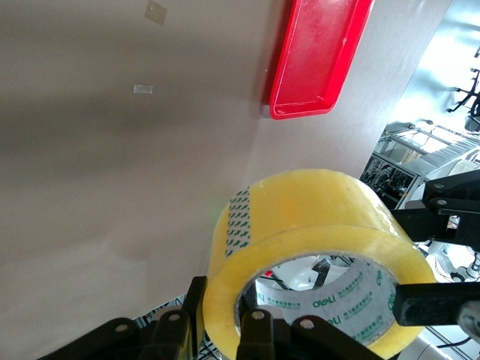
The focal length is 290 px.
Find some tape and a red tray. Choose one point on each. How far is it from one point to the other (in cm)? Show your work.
Tape: at (297, 214), depth ≈ 11.7 cm
Red tray: at (325, 28), depth ≈ 66.7 cm
Offset in the image plane ≈ 40.8 cm
Depth offset = 66.7 - 11.7 = 55.0 cm
Total distance = √(offset in the image plane² + depth offset²) = √(40.8² + 55.0²) = 68.5 cm
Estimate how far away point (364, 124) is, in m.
1.087
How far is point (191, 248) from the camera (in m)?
0.794
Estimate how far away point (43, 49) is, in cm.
36.0
